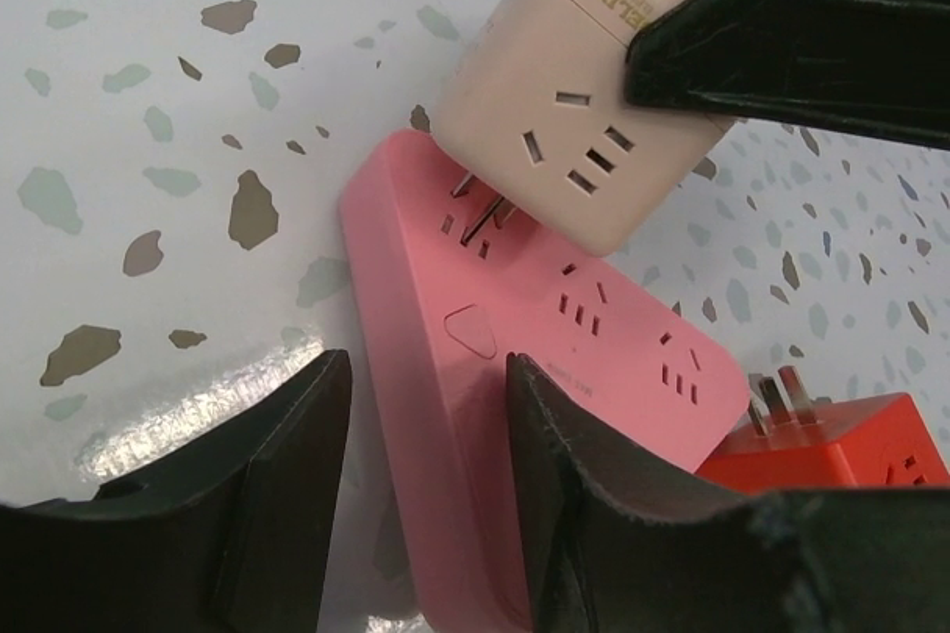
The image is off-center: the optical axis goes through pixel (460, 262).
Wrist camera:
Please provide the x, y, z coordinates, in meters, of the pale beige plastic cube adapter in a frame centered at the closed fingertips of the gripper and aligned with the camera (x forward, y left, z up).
(-0.014, -0.025, 0.057)
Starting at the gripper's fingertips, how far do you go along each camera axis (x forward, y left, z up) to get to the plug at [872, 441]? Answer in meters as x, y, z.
(0.039, -0.137, -0.031)
